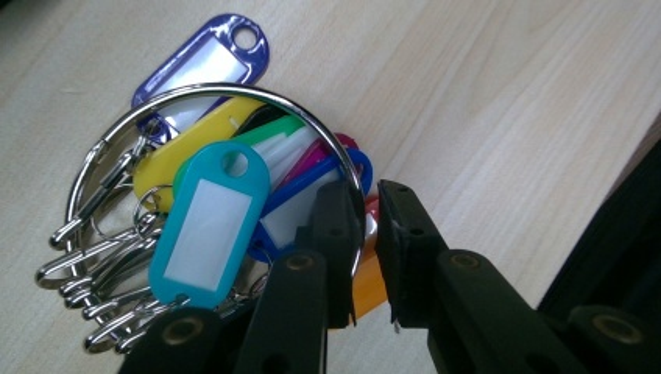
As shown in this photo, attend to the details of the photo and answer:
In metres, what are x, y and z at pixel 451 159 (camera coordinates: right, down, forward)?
(0.045, -0.010, 0.125)

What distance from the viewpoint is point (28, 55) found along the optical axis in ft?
0.31

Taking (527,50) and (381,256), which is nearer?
(381,256)

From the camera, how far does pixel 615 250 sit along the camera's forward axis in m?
0.20

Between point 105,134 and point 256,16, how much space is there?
0.06 m

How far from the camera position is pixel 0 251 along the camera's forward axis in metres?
0.10

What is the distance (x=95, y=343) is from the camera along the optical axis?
0.325ft

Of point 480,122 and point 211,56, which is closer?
point 211,56

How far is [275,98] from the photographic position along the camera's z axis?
0.10 meters

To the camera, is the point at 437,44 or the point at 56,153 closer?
the point at 56,153

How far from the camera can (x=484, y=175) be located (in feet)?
0.42

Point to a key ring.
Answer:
(220, 89)

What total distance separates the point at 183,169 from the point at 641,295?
0.24m

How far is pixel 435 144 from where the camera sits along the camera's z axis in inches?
4.87

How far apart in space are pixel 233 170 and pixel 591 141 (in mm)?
142

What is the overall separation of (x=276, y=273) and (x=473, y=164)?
0.306 feet

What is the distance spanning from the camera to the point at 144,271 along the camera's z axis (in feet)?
0.34

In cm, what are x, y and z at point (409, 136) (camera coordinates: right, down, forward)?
(2.8, -1.8, 12.1)
